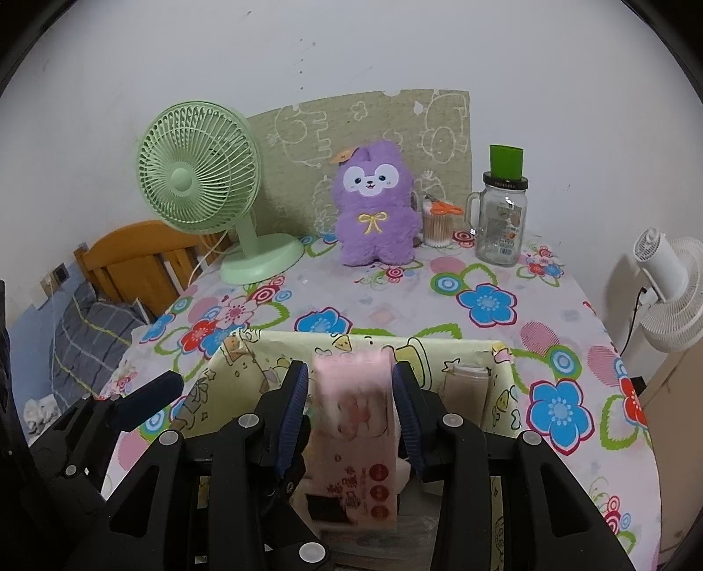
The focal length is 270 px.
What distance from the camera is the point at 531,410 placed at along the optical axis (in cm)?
19.1

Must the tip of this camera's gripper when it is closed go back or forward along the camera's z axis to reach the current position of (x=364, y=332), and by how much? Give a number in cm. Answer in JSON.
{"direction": "forward", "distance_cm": 18.2}

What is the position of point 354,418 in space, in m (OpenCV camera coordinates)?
(0.002, 0.050, 0.108)

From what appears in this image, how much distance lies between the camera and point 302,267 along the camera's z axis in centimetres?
45.8

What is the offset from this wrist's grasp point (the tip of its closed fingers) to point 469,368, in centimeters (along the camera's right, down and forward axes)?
(7.0, 0.4, 1.8)

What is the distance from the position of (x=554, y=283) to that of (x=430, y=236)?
0.736 feet

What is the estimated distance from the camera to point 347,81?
36.3 cm

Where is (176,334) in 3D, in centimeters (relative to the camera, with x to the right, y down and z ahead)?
(-26.7, 5.2, 35.7)

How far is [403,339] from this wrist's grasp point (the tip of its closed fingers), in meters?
0.048

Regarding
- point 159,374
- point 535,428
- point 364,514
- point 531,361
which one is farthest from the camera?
point 159,374

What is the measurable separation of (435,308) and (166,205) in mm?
418

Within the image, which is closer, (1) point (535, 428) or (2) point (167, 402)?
(2) point (167, 402)

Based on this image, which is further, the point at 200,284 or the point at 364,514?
the point at 200,284

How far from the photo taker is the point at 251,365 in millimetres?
197

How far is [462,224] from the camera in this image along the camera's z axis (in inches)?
17.99

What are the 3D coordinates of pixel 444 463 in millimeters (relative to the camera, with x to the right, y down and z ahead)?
(27, 46, 63)

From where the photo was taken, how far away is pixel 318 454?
10.3 centimetres

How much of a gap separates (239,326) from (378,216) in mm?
256

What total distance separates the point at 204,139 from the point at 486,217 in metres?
0.409

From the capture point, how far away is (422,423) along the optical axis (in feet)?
0.246

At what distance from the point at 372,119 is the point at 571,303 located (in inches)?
17.38

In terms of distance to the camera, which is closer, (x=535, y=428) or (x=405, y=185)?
(x=535, y=428)

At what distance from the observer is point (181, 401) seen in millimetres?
253

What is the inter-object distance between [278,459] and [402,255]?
0.373 meters

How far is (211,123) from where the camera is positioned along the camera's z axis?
259 mm

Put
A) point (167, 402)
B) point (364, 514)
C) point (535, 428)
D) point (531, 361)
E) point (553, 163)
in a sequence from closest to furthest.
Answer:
point (364, 514), point (167, 402), point (535, 428), point (531, 361), point (553, 163)

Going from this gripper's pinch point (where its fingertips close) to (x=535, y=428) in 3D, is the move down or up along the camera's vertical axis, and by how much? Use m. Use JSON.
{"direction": "down", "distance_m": 0.075}
